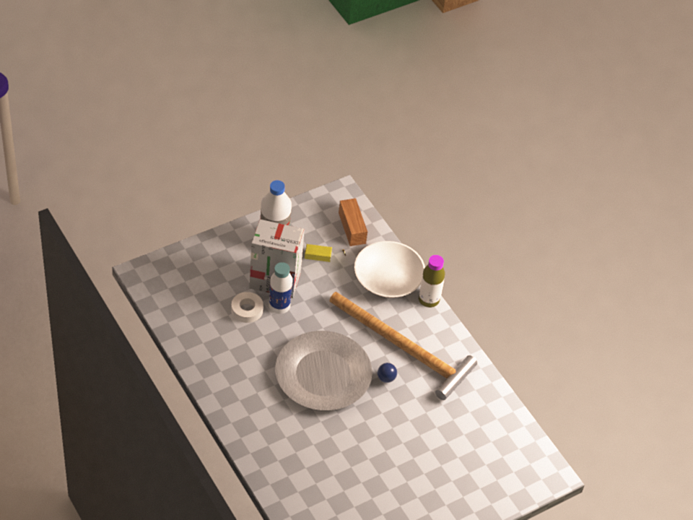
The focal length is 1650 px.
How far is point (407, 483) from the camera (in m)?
3.13
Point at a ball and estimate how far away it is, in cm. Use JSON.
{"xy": [387, 373], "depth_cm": 324.8}
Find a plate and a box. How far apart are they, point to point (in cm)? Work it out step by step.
Plate: at (323, 370), depth ≈ 327.9 cm
Box: at (274, 251), depth ≈ 328.9 cm
Difference in the image plane ≈ 25.6 cm
Depth difference = 328.9 - 327.9 = 1.0 cm
Distance = sqrt(difference in the image plane^2 + depth difference^2) = sqrt(25.6^2 + 1.0^2) = 25.6 cm
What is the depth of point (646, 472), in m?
4.17
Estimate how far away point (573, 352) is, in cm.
438.4
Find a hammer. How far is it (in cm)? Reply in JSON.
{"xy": [410, 347], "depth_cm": 330.7}
